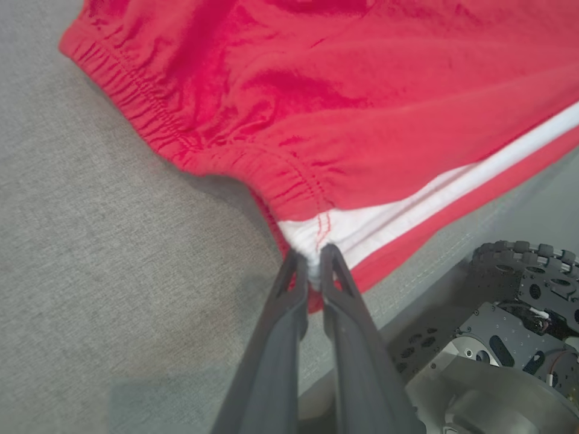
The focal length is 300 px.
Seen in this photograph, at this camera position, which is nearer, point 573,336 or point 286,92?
point 286,92

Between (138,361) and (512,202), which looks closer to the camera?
(138,361)

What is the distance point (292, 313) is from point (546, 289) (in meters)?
0.50

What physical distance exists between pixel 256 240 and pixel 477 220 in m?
0.17

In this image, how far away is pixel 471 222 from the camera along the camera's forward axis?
0.22 metres

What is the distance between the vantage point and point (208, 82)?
0.573 feet

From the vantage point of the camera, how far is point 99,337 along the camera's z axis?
0.15 metres

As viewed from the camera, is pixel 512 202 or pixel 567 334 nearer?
pixel 512 202

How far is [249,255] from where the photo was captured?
0.564 ft

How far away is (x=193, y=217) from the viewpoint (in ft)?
0.55

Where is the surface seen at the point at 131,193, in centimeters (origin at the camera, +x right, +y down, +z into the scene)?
(-8.2, -1.2, 16.3)

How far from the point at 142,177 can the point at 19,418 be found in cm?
12.7

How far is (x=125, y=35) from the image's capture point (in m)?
0.16

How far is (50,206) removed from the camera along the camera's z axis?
154 mm

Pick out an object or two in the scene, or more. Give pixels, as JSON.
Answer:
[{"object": "waistband", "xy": [134, 102]}]

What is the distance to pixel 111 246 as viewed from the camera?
156mm

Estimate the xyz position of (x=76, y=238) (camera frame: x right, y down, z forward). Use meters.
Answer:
(-0.104, 0.011, 0.154)

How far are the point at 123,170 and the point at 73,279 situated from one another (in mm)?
60
